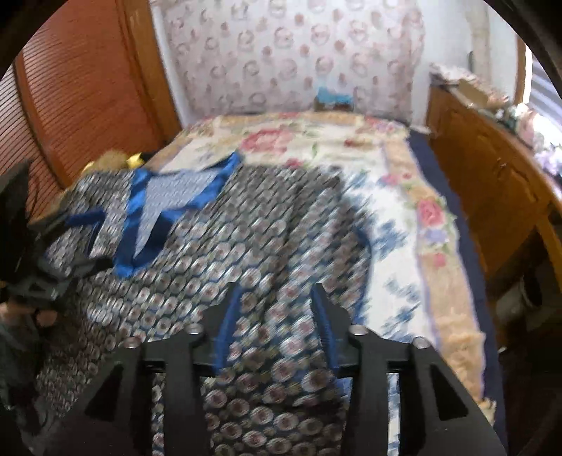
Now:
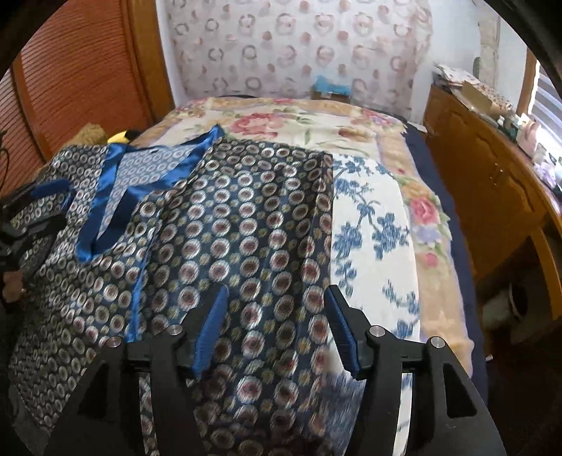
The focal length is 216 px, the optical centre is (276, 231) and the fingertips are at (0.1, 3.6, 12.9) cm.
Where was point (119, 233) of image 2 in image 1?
[158, 250]
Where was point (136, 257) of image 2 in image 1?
[176, 269]
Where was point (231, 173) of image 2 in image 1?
[253, 195]
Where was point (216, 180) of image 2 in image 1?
[240, 201]
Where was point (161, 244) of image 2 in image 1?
[196, 257]
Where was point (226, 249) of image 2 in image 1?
[251, 259]
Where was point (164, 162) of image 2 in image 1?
[191, 187]
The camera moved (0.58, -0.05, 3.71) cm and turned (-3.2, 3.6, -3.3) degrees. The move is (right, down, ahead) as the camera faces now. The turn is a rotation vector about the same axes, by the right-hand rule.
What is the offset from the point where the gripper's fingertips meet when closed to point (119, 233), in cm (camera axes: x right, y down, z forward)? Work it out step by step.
Match in image 1: (158, 250)
Lens distortion: too large to triangulate
Estimated depth ≈ 18.1 cm
Right of the camera ≈ -16.3 cm
Down from the camera ≈ 0.2 cm
From the fingertips = (right, down, depth) - fingertips = (-16.3, 0.2, 18.1) - (0.1, 3.6, 12.9) = (-16.4, -3.4, 5.2) cm
Between the fingers? no
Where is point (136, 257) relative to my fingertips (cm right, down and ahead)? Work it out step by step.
Match in image 1: (176, 269)
Lens distortion: too large to triangulate
Estimated depth ≈ 16.4 cm
Right of the camera ≈ -12.6 cm
Down from the camera ≈ 2.3 cm
From the fingertips = (right, down, depth) - fingertips = (-12.6, 2.3, 16.4) - (0.1, 3.6, 12.9) = (-12.7, -1.3, 3.5) cm
Between the fingers? no
